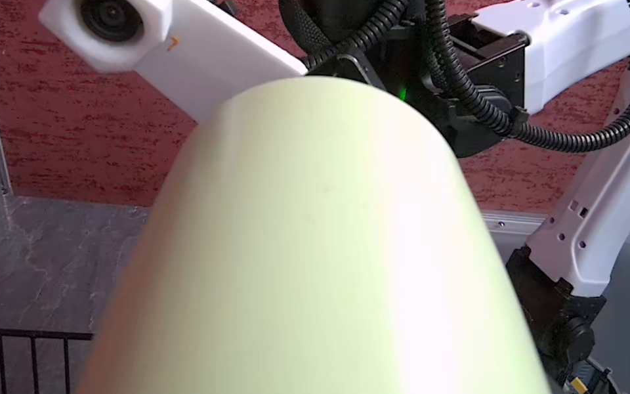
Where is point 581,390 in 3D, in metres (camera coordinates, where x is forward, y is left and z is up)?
(0.520, -0.291, -0.193)

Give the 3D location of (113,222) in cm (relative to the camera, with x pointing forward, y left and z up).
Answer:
(67.0, 30.2, -3.1)

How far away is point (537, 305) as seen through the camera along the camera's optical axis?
428 millimetres

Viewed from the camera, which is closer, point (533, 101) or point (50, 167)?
point (533, 101)

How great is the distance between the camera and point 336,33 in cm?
20.9

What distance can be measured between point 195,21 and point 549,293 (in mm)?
400

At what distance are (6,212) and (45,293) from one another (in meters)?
0.187

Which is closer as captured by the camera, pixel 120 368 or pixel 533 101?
pixel 120 368

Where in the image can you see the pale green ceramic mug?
(300, 320)

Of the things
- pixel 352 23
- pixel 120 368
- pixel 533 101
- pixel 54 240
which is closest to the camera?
pixel 120 368

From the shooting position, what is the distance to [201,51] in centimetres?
15.5

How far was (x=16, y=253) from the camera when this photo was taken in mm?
599

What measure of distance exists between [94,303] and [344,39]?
480 mm

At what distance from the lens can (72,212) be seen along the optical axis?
0.674 metres

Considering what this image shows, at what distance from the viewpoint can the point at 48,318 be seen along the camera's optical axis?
527mm

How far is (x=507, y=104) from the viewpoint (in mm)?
249

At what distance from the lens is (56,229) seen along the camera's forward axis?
2.109 feet

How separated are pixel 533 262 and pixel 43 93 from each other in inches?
27.90
